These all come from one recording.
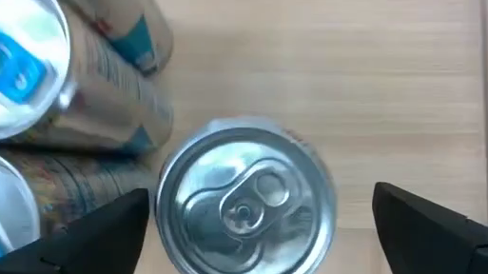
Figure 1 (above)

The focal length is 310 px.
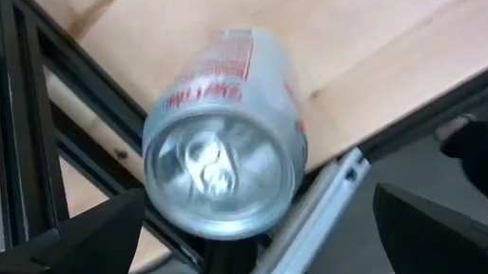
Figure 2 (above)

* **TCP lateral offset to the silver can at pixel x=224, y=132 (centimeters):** left: 0.9
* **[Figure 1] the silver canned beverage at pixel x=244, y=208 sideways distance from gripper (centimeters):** left: 0.3
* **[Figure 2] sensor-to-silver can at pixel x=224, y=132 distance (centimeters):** 11.0
